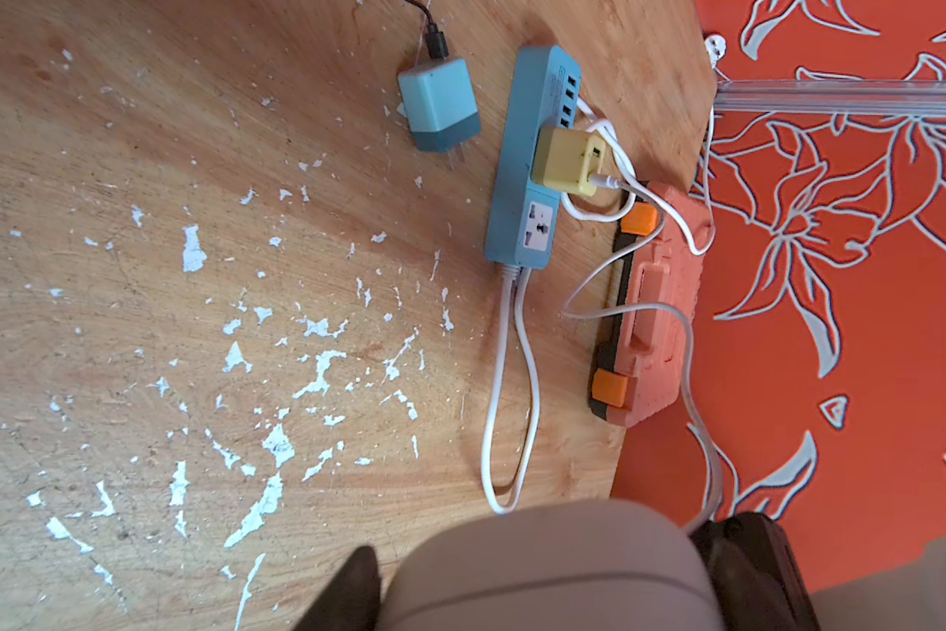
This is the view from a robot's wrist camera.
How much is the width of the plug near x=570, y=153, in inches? around 2 in
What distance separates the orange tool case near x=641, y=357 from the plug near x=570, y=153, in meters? around 0.29 m
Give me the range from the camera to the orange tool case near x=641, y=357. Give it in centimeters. around 58 cm
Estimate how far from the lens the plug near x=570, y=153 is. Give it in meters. around 0.36 m
